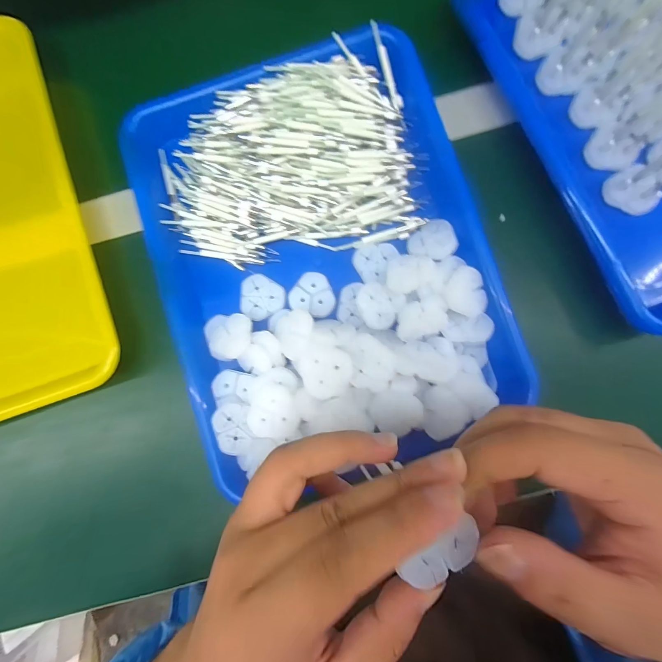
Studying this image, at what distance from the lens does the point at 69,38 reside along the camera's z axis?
0.892m

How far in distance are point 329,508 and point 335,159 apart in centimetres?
24.3

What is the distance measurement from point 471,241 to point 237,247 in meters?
0.186

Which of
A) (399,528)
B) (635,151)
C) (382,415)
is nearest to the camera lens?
(399,528)

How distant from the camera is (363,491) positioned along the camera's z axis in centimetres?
13.4

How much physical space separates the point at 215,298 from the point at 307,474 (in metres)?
0.192

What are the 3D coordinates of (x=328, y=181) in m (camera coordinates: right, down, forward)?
(-0.002, -0.115, 0.250)

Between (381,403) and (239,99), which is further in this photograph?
(239,99)

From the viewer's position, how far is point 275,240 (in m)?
0.271

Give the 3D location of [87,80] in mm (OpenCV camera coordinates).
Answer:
(-718, -738, 958)

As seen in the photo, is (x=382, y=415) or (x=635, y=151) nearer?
(x=382, y=415)

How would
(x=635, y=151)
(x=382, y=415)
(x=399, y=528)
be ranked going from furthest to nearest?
(x=635, y=151) > (x=382, y=415) > (x=399, y=528)

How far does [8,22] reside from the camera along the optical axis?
10.68 inches

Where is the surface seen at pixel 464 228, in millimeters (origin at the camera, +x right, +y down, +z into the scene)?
(104, -80, 253)

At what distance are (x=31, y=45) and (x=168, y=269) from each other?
234 mm

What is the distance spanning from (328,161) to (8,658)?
85.6 centimetres

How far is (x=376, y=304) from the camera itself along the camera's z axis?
0.254 m

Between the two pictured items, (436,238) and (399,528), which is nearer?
(399,528)

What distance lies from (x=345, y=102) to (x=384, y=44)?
6.0 cm

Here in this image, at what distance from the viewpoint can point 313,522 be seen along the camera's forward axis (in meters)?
0.131

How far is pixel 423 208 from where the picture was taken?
0.267 m

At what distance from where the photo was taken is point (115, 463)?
12.01 inches

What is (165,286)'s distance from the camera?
25.8 cm
